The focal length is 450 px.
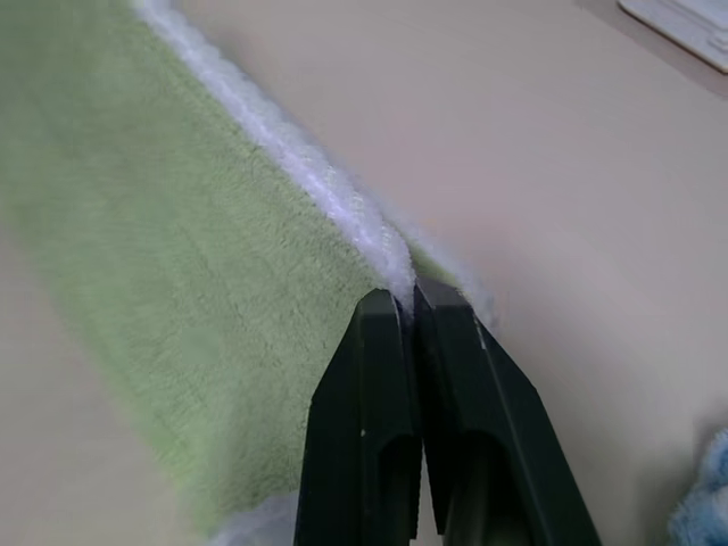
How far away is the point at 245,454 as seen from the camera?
11.6cm

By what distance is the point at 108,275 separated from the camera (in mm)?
145

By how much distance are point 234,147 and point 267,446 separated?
3.17 inches

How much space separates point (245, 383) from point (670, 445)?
147mm

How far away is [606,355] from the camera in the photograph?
0.563 feet

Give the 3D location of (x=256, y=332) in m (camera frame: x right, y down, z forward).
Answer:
(-0.028, 0.016, 0.121)

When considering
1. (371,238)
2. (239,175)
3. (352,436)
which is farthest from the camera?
(239,175)

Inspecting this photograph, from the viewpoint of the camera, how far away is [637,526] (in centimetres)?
13.9

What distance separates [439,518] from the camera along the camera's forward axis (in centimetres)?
6.5

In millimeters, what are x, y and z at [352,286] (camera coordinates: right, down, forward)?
(-1, 3, 101)

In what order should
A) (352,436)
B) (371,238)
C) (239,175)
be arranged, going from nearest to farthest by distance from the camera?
(352,436) → (371,238) → (239,175)

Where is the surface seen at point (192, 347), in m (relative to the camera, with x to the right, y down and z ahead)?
(-0.048, 0.022, 0.130)

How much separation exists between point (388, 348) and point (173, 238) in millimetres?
95

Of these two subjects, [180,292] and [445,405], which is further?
[180,292]

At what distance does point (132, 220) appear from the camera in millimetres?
145

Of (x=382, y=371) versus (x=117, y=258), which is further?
(x=117, y=258)

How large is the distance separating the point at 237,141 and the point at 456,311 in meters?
0.082

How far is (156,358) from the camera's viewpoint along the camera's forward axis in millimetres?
134

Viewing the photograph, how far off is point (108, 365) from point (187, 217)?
0.168 ft

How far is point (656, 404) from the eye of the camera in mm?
163

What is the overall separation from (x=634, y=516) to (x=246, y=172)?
0.522ft

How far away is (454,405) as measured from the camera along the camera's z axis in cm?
6.1

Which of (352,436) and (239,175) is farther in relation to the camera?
(239,175)
